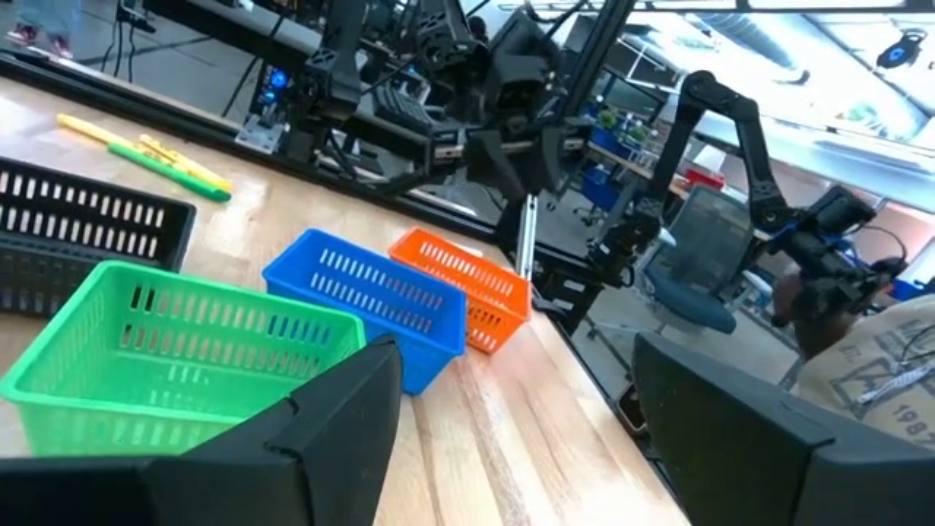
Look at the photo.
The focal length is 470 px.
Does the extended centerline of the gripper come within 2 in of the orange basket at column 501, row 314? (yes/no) no
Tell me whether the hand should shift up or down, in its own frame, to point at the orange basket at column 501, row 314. It's down in the gripper's frame.
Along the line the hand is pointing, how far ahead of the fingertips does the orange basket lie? Roughly 12.7 in ahead of the tips.
